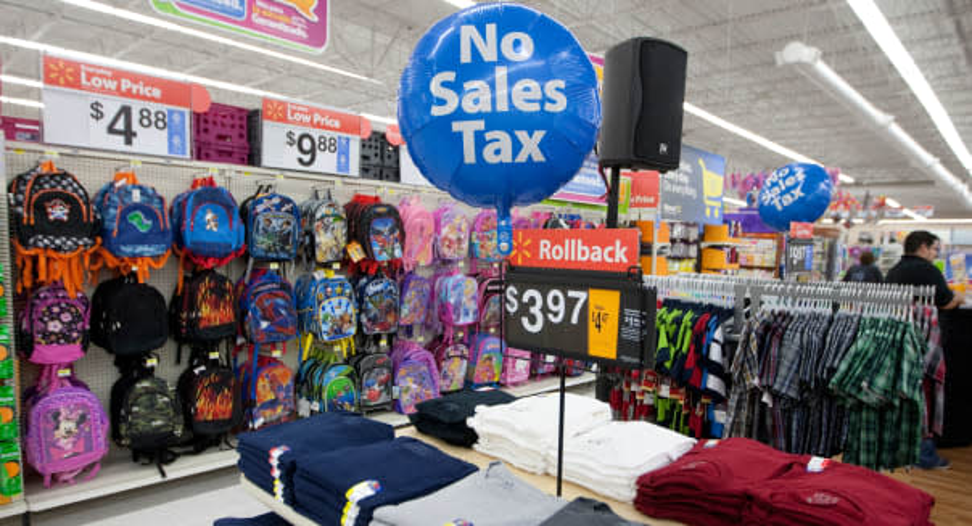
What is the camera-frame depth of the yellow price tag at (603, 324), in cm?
129.0
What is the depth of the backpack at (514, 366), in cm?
482.8
